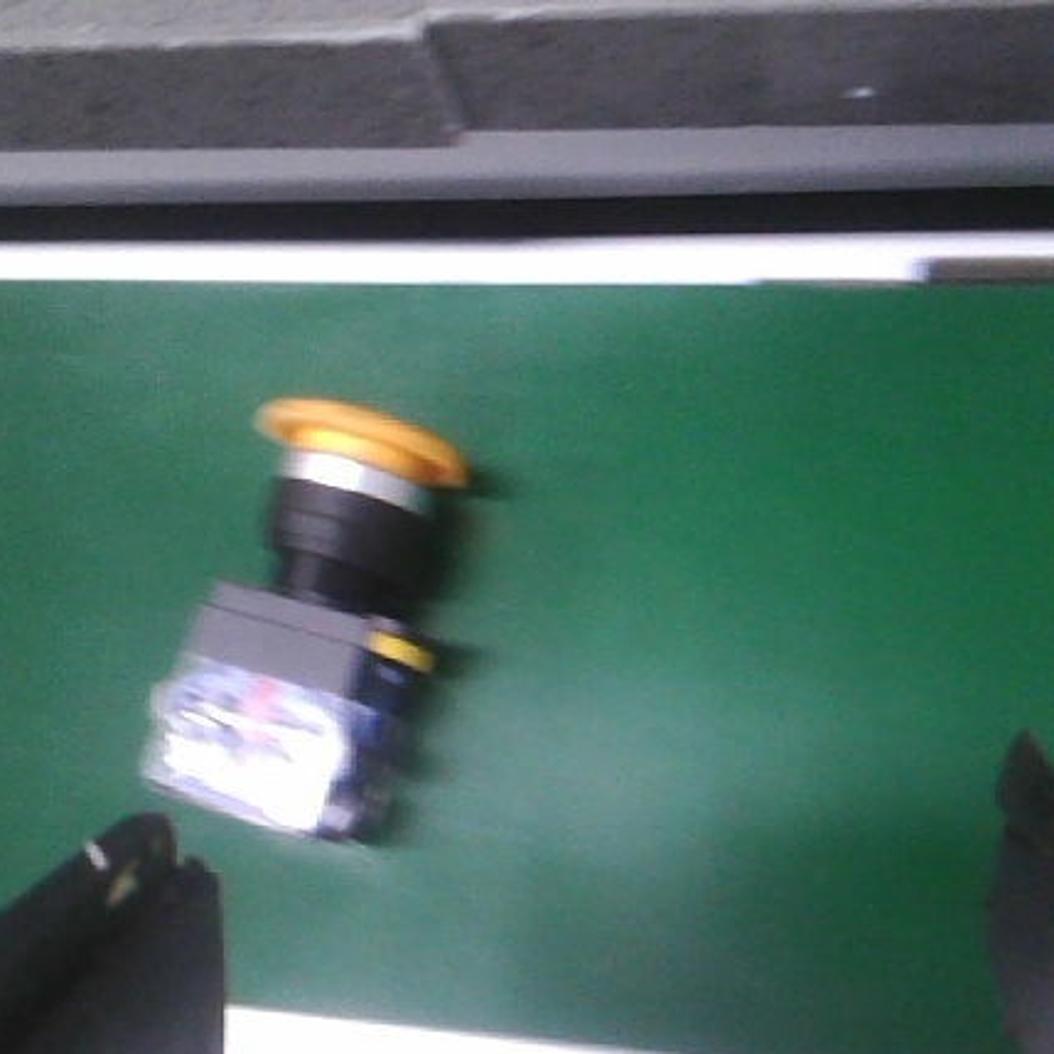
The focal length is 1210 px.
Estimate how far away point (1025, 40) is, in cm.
24.3
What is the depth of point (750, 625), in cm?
22.9
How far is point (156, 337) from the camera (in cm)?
26.6
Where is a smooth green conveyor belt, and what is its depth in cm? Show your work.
Position in the image: (804, 541)
Edges: (575, 1041), (578, 289)
Size in the image = sqrt((578 - 575)^2 + (1041 - 289)^2) = 752 px
True size ≈ 14.6 cm
Distance = focal length * true size / size in the image = 1210 * 14.6 / 752 = 23.5 cm
